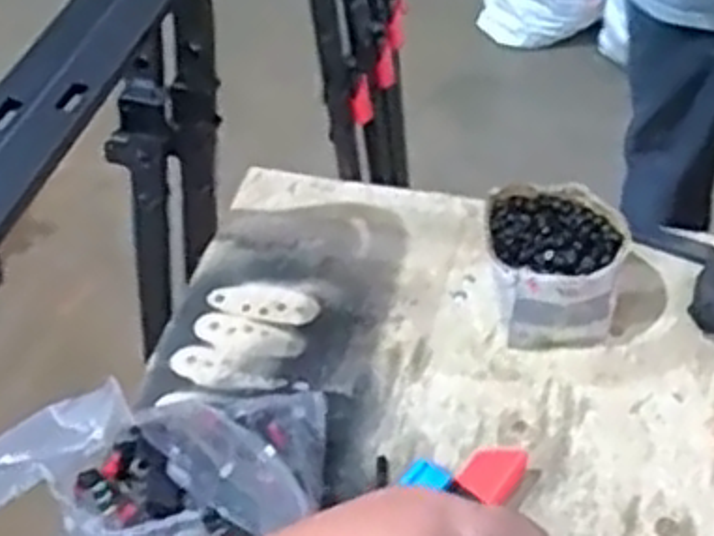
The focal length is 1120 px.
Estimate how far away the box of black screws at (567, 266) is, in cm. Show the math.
Opposite edges: (560, 184), (559, 346)
Actual size ≈ 13.6 cm
Size in the image = √((560 - 559)² + (346 - 184)²) = 162 px
Depth = focal length · actual size / size in the image = 1120 · 13.6 / 162 = 94.0 cm
